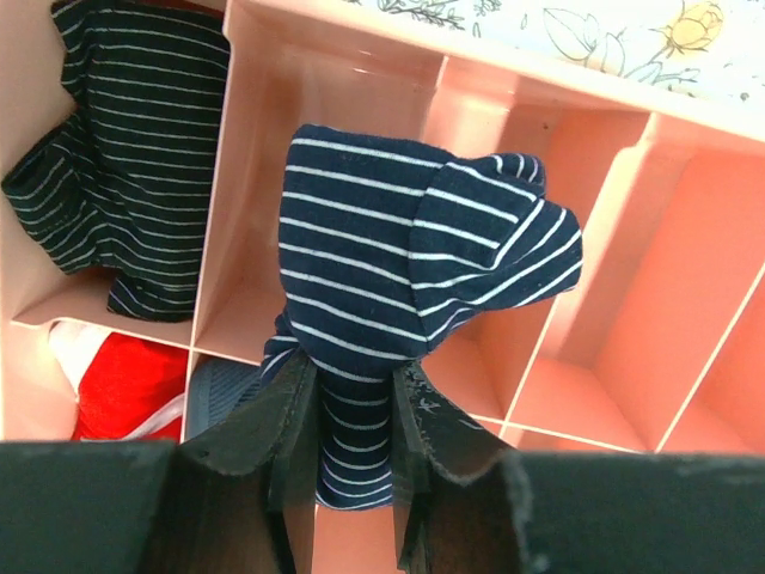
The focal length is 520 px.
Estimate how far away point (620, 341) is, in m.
0.237
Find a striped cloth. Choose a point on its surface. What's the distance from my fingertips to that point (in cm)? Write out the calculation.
Where the fingertips would meet: pixel (354, 357), depth ≈ 14.9 cm
Striped cloth: pixel (108, 188), depth ≈ 18.0 cm
Ahead = object depth − fingertip depth = 18.0 − 14.9 = 3.1 cm
Right of the fingertips ≈ -8.7 cm
Down from the fingertips ≈ -5.5 cm
Distance = √(ahead² + right² + down²) = √(3.1² + (-8.7)² + (-5.5)²) = 10.7 cm
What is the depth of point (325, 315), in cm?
11.9
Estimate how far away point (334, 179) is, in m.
0.116
